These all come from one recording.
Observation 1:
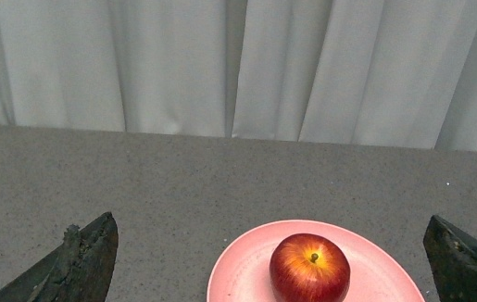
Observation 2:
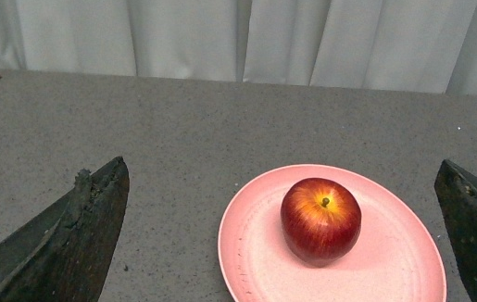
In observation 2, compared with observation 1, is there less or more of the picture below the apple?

More.

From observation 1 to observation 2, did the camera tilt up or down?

Down.

